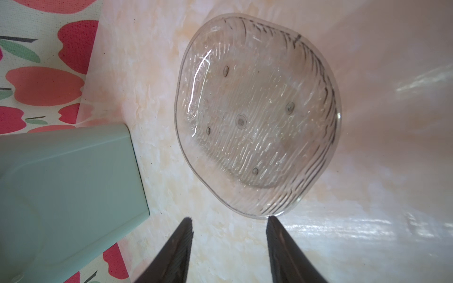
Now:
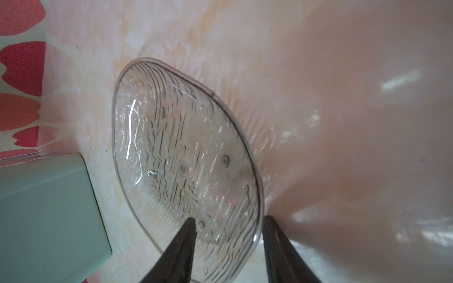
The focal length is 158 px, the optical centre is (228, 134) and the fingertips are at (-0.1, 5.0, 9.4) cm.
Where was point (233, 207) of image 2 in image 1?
[291, 151]
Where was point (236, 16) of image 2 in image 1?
out of view
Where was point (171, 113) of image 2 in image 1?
[236, 70]
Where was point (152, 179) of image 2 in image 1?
[206, 136]
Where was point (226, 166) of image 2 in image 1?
[290, 113]
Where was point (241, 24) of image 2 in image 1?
out of view
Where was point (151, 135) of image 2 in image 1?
[210, 94]
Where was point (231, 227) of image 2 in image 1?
[287, 169]
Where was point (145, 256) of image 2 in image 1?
[186, 212]
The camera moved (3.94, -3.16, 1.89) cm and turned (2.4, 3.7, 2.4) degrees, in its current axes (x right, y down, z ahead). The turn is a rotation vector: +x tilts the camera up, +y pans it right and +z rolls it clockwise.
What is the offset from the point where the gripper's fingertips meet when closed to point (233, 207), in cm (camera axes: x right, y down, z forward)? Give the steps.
Match in image 1: (291, 151)
Lens distortion: small
Without the rotation = (291, 151) rotated by (-2.4, -3.7, -2.4) degrees = (281, 155)
Parallax in y = 155 - 207 = -52 px
Pixels from centre = 155 - 134 = 21 px
Depth = (focal length * move down - pixels from centre * move ahead) / parallax = (158 * (-3.16) - 21 * 1.89) / (-52) = (-499.28 - 39.69) / (-52) = -538.97 / (-52) = 10.4 cm
Right of the camera ~ 0.3 cm
Down from the camera ~ 4.5 cm
From the fingertips = (right, down, depth) - fingertips = (0.3, 4.5, 10.4) - (-0.1, 5.0, 9.4) = (0.4, -0.5, 1.0) cm
Between the fingers? maybe
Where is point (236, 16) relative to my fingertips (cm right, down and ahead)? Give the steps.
Match in image 1: out of view, so can't triangulate
Depth by eye ~ 8.1 cm
Right of the camera ~ 0.4 cm
Down from the camera ~ -5.7 cm
From the fingertips = (right, down, depth) - fingertips = (0.4, -5.7, 8.1) - (-0.1, 5.0, 9.4) = (0.5, -10.7, -1.3) cm
Between the fingers? no
